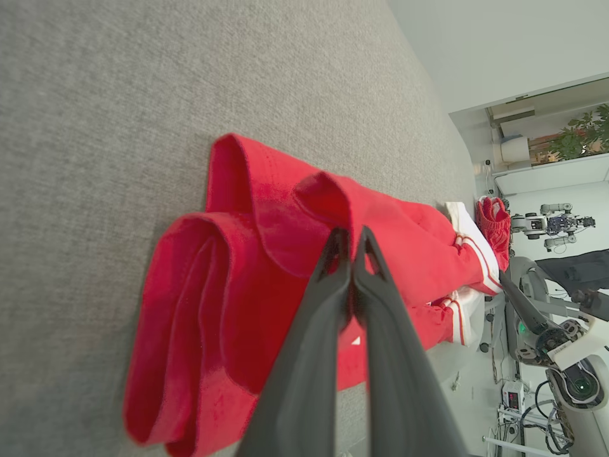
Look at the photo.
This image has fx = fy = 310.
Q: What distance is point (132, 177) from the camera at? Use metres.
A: 0.110m
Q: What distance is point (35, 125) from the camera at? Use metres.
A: 0.091m
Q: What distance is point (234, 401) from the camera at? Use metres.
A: 0.120m
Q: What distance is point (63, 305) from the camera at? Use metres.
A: 0.097m
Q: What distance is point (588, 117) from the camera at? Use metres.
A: 3.098m
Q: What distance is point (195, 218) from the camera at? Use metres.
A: 0.113m
